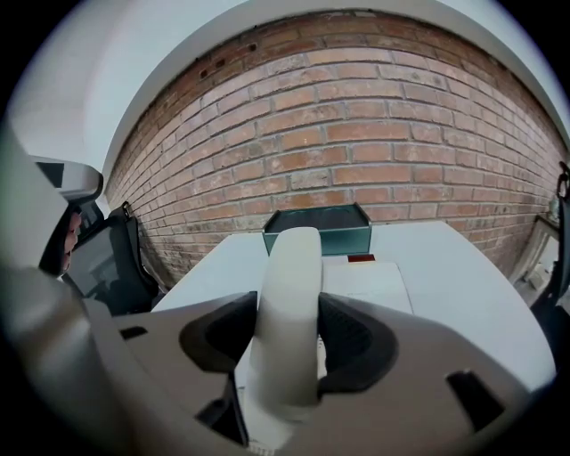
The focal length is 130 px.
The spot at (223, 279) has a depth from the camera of 11.6 inches.
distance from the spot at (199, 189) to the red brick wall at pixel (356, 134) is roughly 22.7 inches
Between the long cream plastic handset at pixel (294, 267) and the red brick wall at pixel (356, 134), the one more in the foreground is the long cream plastic handset.
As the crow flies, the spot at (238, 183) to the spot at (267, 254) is 10.2 inches.
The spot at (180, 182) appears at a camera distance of 19.5 inches.
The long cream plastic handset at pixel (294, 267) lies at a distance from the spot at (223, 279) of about 10.5 inches.
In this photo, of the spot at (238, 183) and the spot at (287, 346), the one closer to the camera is the spot at (287, 346).
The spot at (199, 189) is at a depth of 19.0 inches.
